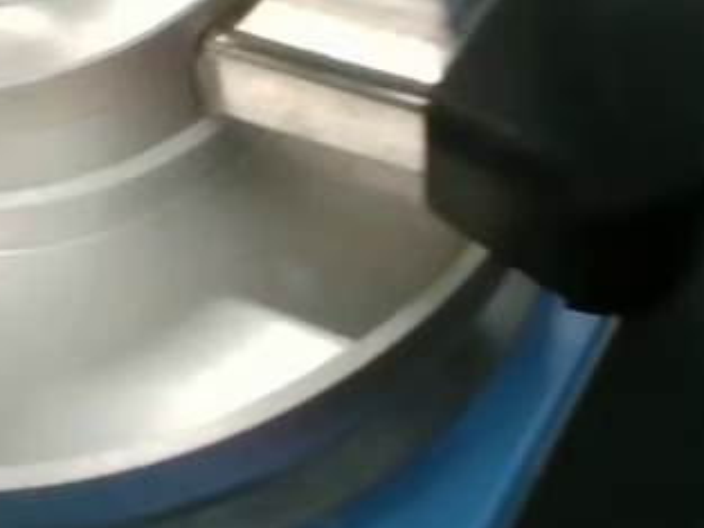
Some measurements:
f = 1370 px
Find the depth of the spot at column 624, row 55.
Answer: 0.143 m
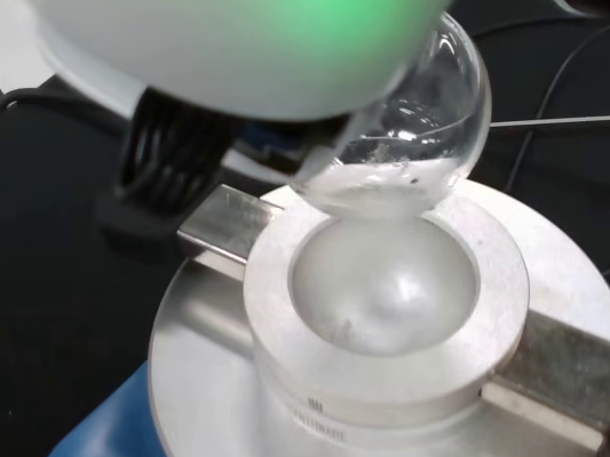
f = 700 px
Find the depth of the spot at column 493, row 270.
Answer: 0.190 m
